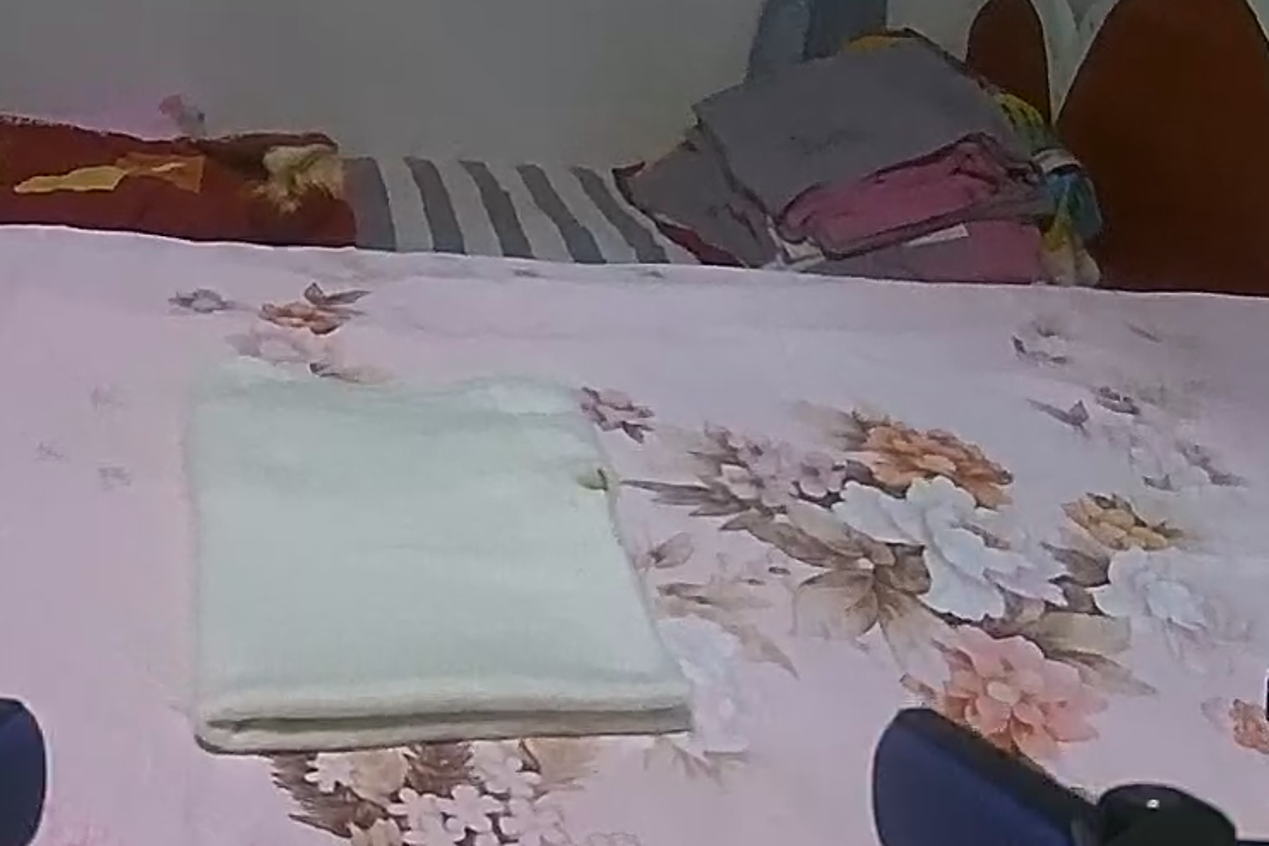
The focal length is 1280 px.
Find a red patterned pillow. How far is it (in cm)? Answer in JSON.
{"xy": [137, 168], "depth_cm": 172.0}
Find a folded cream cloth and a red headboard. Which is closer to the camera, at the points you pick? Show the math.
Folded cream cloth: pixel (411, 562), depth ≈ 50.2 cm
Red headboard: pixel (1182, 125), depth ≈ 167.7 cm
Compare the depths: 50.2 < 167.7
Answer: folded cream cloth
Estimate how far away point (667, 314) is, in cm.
86.9
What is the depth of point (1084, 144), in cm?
191.3
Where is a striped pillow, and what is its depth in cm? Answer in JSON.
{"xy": [514, 211], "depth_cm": 201.7}
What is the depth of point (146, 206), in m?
1.56
